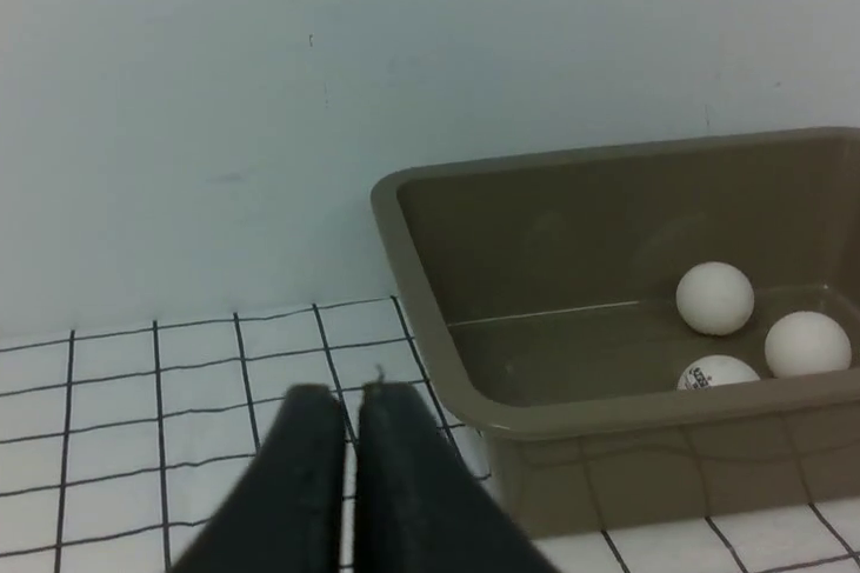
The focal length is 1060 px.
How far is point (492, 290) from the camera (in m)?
0.612
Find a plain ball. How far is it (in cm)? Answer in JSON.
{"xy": [713, 297], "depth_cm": 58.5}
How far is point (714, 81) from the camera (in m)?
0.619
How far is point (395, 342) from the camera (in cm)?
61.3
